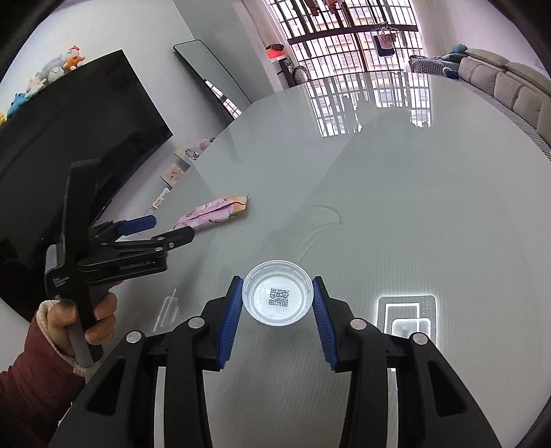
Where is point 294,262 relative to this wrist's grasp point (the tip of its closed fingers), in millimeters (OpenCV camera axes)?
(15, -11, 68)

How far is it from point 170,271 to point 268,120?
455mm

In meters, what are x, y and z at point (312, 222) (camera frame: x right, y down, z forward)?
(0.038, -0.013, 0.220)

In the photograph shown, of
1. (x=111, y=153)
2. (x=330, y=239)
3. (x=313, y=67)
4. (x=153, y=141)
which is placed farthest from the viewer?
(x=313, y=67)

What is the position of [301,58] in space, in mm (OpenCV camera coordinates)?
(412, -2934, 2587)

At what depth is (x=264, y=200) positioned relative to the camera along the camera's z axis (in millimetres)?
276

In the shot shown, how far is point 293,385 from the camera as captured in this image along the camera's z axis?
126mm

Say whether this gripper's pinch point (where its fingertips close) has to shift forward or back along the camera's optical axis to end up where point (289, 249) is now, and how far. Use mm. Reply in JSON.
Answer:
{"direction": "forward", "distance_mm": 79}

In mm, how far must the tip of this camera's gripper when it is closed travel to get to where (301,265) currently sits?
67

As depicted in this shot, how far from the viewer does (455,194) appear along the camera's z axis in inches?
6.67

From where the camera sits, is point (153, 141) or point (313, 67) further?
point (313, 67)

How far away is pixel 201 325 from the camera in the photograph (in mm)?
76

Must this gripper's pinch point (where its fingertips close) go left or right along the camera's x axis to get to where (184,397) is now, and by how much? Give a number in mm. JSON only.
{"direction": "left", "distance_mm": 27}

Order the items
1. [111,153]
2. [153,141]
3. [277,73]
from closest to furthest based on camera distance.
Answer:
[111,153], [153,141], [277,73]

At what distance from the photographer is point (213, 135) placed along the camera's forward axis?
1717mm

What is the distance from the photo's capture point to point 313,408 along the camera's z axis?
0.109 metres

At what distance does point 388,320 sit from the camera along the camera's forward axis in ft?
0.431

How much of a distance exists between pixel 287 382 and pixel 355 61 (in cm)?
399.0

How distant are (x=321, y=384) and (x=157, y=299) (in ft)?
0.712

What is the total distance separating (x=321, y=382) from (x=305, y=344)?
0.108 ft

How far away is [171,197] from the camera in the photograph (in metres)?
0.417

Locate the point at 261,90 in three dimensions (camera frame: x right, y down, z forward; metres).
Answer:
(-0.156, -1.459, 1.772)

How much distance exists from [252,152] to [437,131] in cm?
35.6

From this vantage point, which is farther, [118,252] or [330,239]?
[330,239]

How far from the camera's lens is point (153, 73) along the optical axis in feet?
3.410

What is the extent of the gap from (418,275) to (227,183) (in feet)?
1.026
